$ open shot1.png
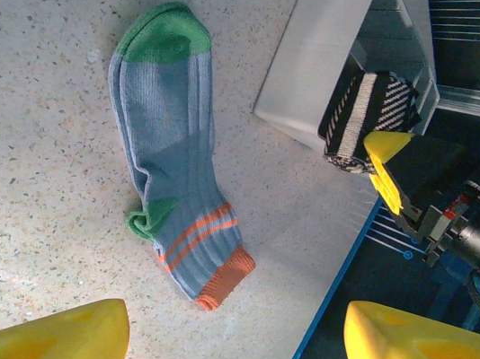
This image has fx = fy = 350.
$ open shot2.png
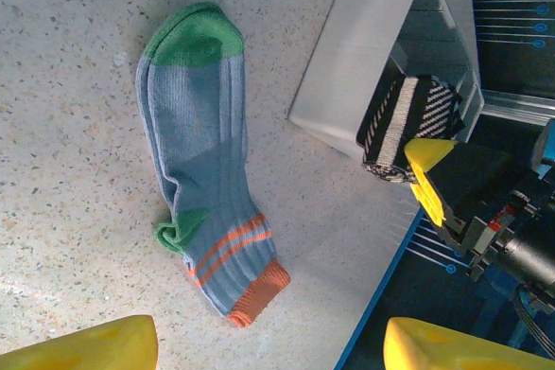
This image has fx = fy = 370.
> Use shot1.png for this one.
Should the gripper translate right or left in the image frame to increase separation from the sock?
Right.
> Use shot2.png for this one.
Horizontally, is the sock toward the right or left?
Left.
